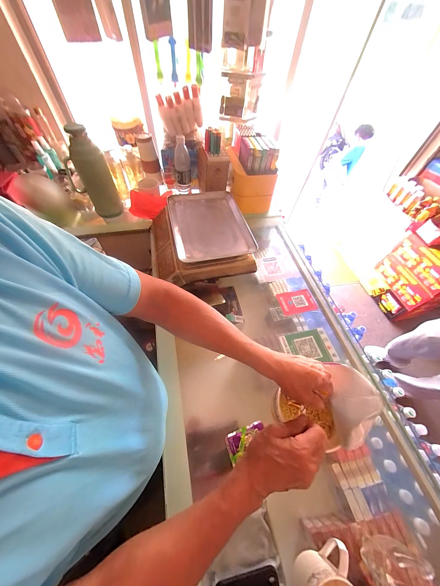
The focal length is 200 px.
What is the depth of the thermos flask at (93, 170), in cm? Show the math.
Edge pixels: (70, 123), (116, 217)
Actual size ≈ 37.1 cm
Size in pixels = √((116 − 70)² + (217 − 123)²) = 105 px
Distance from the camera = focal length × actual size / size in pixels = 200 × 37.1 / 105 = 70.7 cm
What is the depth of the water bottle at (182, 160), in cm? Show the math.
Edge pixels: (180, 135), (184, 193)
Actual size ≈ 24.2 cm
Size in pixels = √((184 − 180)² + (193 − 135)²) = 58 px
Distance from the camera = focal length × actual size / size in pixels = 200 × 24.2 / 58 = 83.4 cm
